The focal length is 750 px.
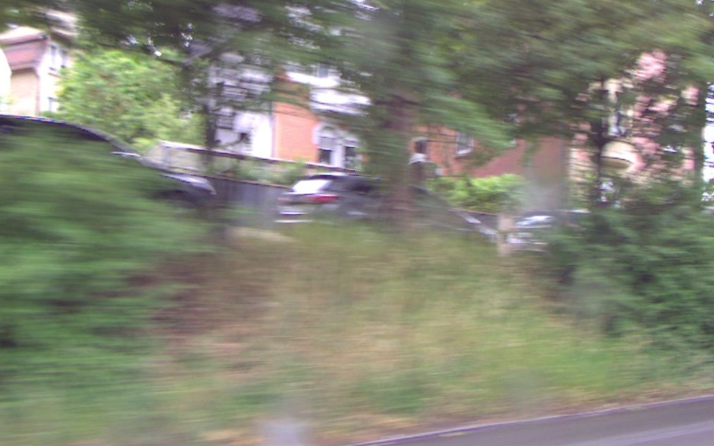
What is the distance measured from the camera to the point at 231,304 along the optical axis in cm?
889

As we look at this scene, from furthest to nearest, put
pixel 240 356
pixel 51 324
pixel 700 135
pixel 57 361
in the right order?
1. pixel 700 135
2. pixel 240 356
3. pixel 51 324
4. pixel 57 361

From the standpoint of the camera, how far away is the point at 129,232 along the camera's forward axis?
21.9 feet

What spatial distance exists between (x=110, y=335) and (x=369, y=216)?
16.8ft

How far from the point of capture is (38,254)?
18.6ft

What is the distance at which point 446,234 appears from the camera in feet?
39.3

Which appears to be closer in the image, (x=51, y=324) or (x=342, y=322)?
(x=51, y=324)

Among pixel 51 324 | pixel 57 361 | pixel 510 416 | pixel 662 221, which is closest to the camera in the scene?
pixel 57 361

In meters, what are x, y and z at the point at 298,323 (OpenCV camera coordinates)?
(-0.72, 1.18, 8.98)

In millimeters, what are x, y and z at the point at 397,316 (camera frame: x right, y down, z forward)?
(510, 1165, 9689)

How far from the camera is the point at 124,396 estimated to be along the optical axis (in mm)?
6421

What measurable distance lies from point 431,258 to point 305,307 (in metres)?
2.92

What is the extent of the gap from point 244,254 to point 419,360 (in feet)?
9.21

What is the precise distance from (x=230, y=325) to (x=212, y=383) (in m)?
1.48

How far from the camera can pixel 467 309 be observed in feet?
31.9

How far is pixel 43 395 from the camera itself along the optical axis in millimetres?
6002

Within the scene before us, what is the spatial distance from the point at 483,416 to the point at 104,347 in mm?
4133

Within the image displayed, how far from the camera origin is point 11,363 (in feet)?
19.7

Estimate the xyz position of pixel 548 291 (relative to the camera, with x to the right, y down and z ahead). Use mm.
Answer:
(3120, 1093, 12489)

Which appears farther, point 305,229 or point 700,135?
point 700,135

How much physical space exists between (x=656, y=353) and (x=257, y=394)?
6407mm

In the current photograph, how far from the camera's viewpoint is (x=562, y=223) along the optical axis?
12.9 meters
